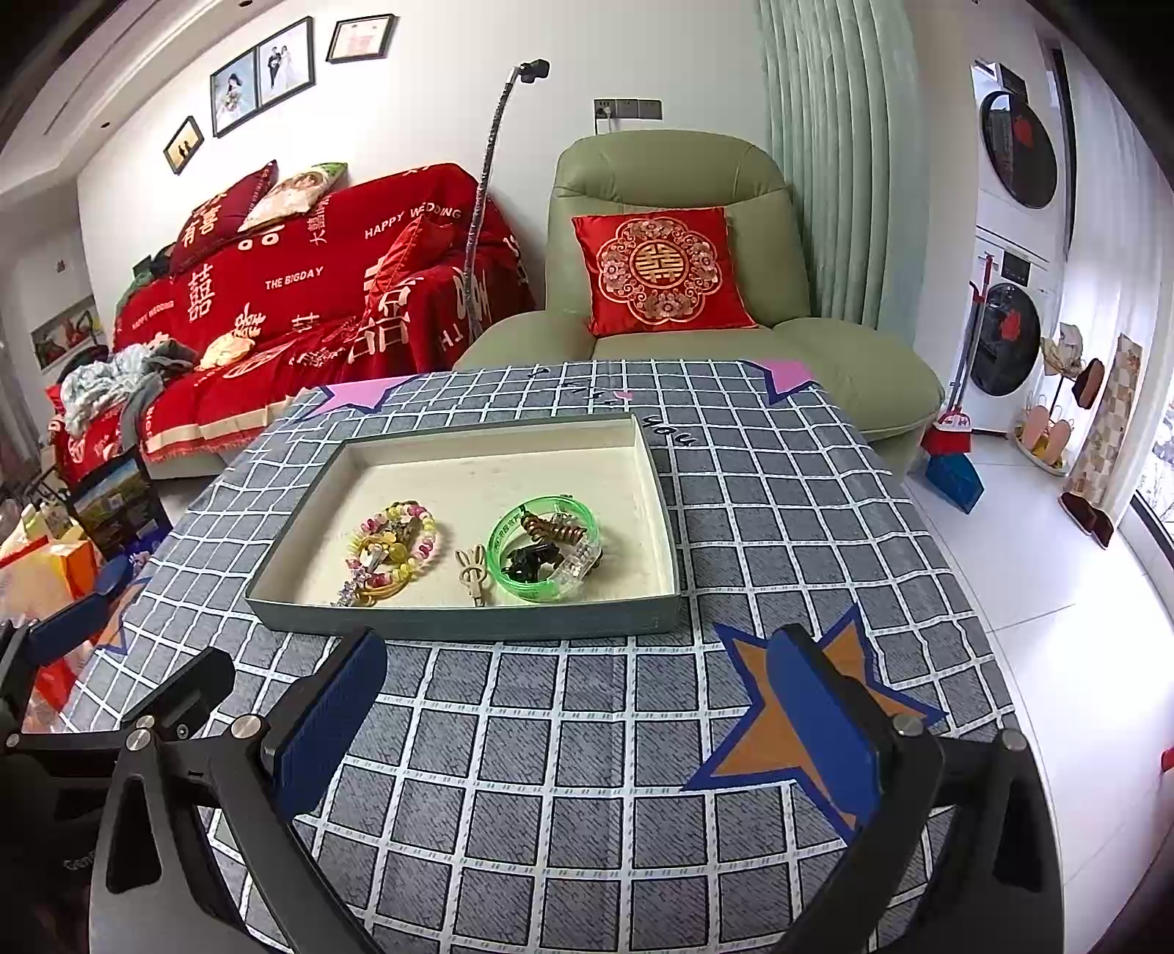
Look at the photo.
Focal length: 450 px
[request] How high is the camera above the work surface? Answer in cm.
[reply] 22.2
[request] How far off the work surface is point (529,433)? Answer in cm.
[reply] 2.0
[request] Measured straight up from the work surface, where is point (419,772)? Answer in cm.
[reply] 0.0
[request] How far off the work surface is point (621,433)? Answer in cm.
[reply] 1.5
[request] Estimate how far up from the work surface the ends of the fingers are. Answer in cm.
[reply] 11.3
